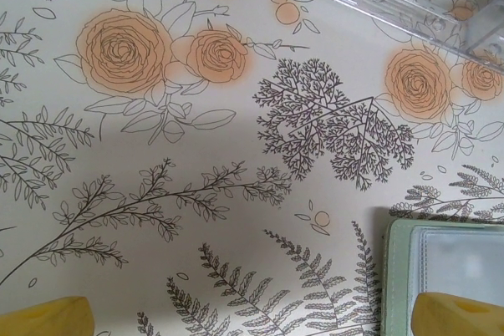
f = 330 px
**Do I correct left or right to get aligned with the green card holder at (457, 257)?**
Right!

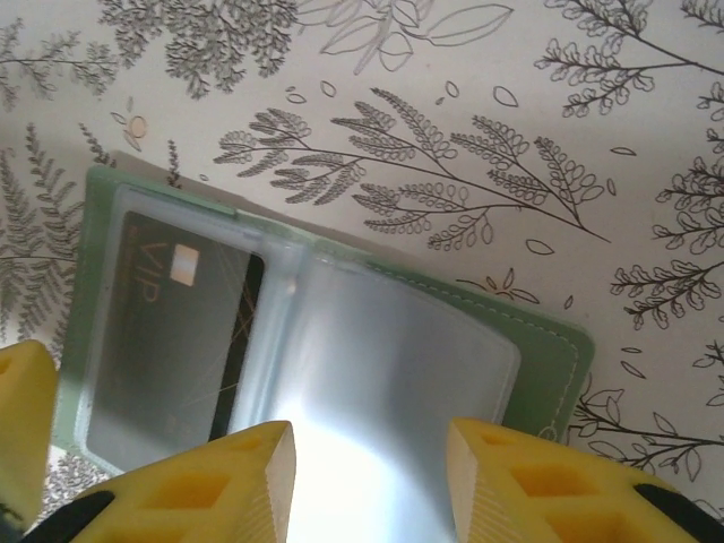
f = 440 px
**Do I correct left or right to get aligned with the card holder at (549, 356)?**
Right!

